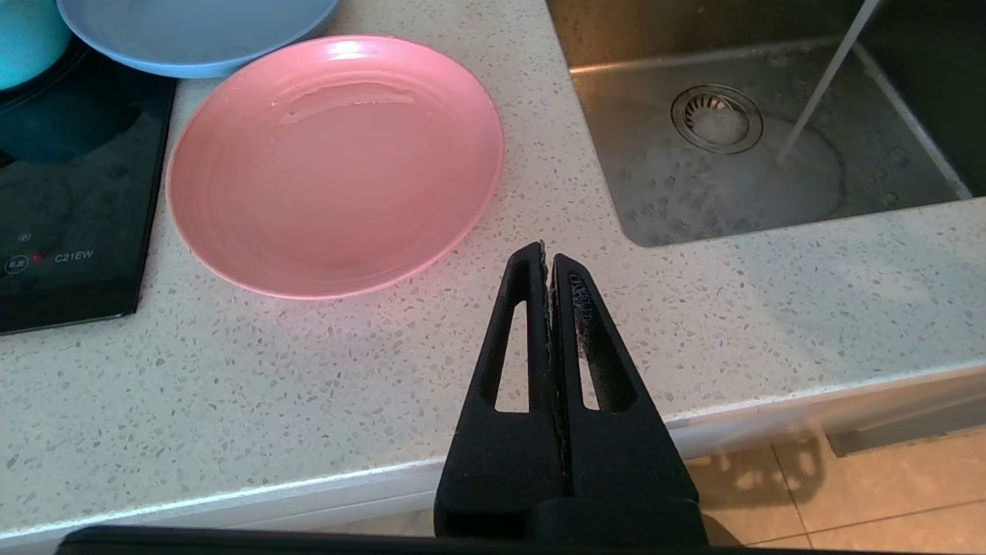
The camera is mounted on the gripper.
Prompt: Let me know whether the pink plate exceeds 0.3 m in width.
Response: no

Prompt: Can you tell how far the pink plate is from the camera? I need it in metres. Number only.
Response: 0.339

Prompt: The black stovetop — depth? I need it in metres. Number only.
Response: 0.306

